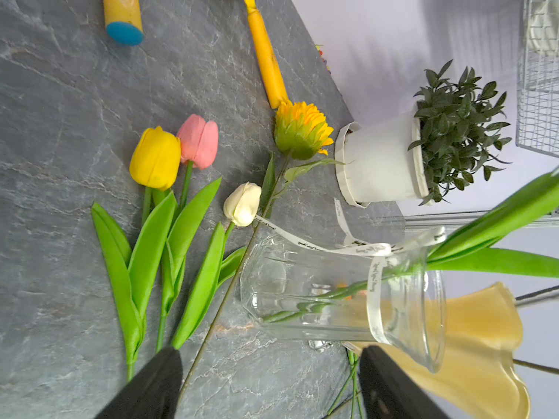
- If the gripper moved sideways into the yellow vase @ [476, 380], which side of the gripper, right or left, would lead into the contact, as the camera sees it?
- Right.
- In the picture, is moving to the leafy potted plant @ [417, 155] from the centre a move away from or towards the left edge?
- Away from.
- At a constant speed, which of the yellow vase or the leafy potted plant would the camera reach sooner if heading straight for it?
- The yellow vase.
- Going by the picture, should the yellow vase be shifted right or left to make it less off-centre?
- Left.
- Nudging the leafy potted plant sideways with fingers on its left side in the camera's view: toward the gripper or away from the gripper?
- Away from the gripper.
- If the camera's view of one object were obstructed by the other after lining them up, which would be doing the obstructing, the leafy potted plant or the yellow vase?
- The yellow vase.
